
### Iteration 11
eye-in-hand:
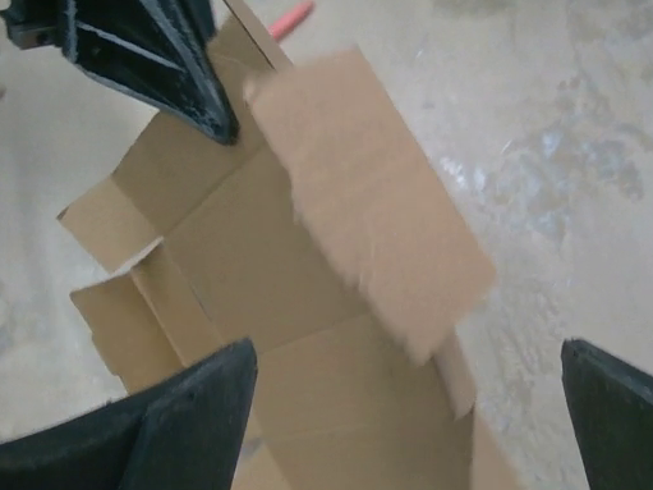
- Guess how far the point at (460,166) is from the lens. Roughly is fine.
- 18 inches
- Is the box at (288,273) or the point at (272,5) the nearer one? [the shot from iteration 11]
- the box at (288,273)
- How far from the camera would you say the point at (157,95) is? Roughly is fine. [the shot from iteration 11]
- 11 inches

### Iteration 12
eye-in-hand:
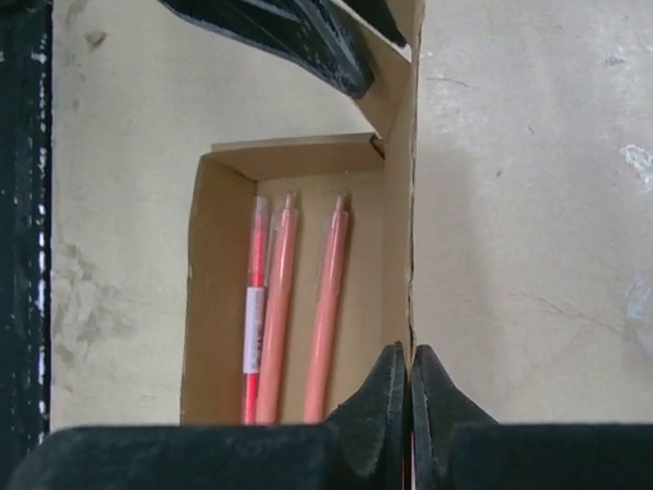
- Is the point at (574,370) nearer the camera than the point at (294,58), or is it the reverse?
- the point at (294,58)
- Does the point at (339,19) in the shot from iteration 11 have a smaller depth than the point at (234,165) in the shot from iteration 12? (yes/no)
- no

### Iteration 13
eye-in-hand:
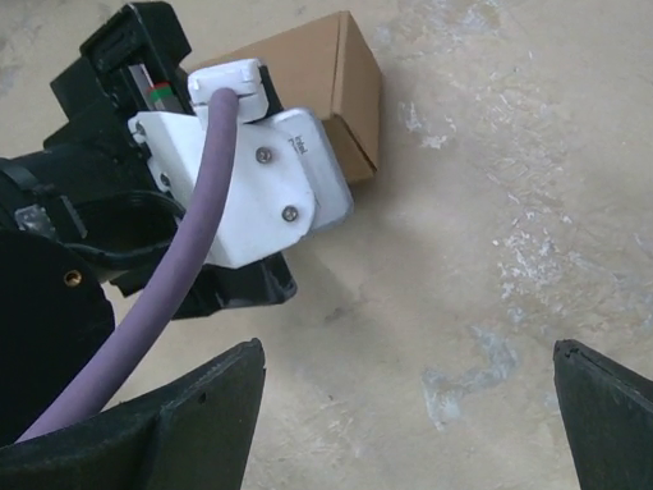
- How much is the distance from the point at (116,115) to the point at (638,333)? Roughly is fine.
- 10 inches
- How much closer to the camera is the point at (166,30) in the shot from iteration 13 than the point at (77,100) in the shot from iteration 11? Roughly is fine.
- 10 inches
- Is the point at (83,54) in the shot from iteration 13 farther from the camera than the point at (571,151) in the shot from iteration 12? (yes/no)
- no
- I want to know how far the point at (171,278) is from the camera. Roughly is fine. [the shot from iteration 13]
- 6 inches
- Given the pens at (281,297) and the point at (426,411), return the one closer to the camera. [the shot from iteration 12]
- the point at (426,411)
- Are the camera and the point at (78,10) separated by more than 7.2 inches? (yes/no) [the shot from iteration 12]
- yes
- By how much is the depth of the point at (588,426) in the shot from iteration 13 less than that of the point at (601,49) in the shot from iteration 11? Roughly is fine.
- 14 inches
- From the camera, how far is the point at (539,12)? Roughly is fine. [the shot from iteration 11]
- 20 inches
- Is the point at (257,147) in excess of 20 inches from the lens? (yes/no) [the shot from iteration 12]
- no
